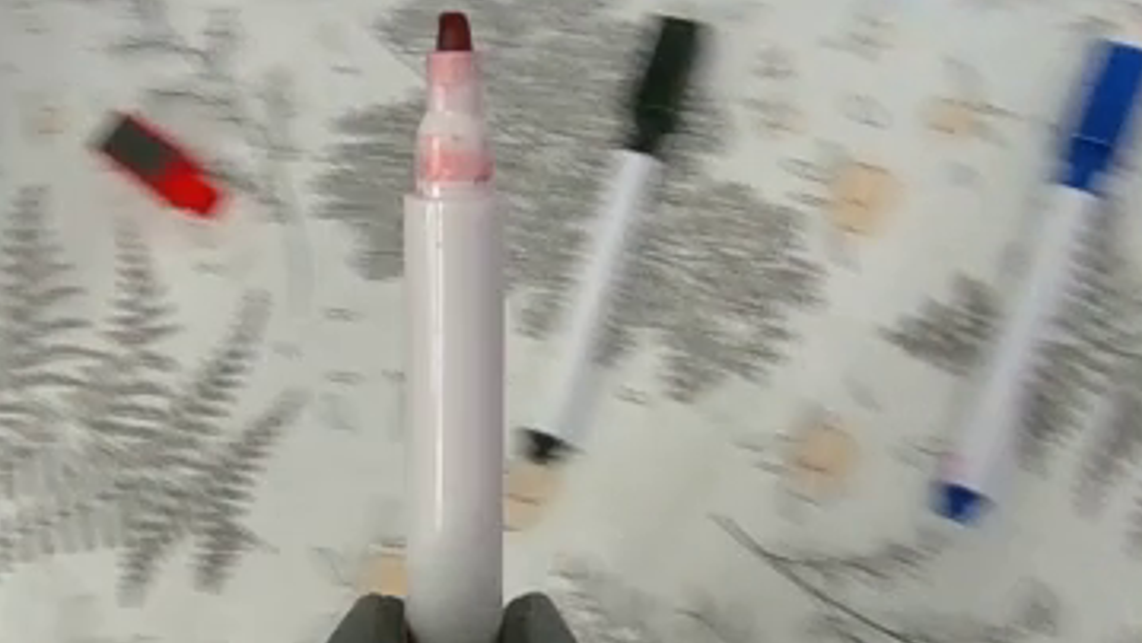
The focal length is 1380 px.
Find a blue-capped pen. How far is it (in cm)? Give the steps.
Position in the image: (1124, 68)
Opposite edges: (954, 521), (1133, 44)
Size in pixels = √((1133 - 954)² + (521 - 44)²) = 509 px
Physical size ≈ 10.4 cm
Depth = focal length · physical size / size in pixels = 1380 · 10.4 / 509 = 28.2 cm
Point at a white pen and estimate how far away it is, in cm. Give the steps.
Position in the image: (551, 440)
Opposite edges: (545, 460), (685, 20)
Size in pixels = √((685 - 545)² + (460 - 20)²) = 462 px
Physical size ≈ 10.3 cm
Depth = focal length · physical size / size in pixels = 1380 · 10.3 / 462 = 30.8 cm
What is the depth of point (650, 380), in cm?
29.3
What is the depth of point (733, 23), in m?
0.314
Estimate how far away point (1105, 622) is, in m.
0.258
